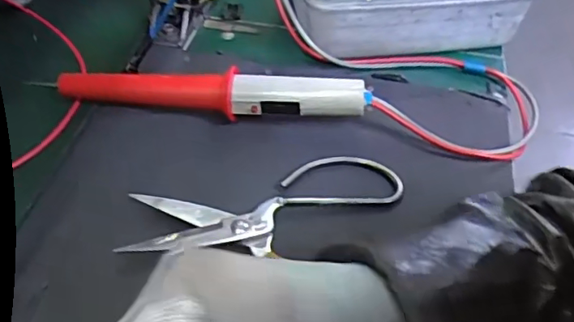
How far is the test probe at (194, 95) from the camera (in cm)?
46.3
